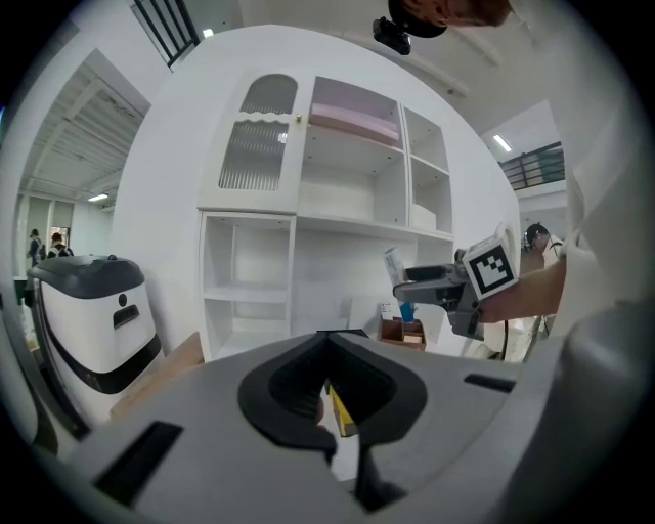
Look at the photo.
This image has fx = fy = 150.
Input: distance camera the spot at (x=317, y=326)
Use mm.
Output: ~725 millimetres
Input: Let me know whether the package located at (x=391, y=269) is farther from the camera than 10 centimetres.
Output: Yep
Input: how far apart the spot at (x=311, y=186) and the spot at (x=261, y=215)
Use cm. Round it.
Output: ~38 centimetres
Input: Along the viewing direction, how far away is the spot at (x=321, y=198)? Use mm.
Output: ~705 millimetres
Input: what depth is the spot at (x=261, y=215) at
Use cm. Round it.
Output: ~41 centimetres
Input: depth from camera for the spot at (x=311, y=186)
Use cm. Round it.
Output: ~69 centimetres
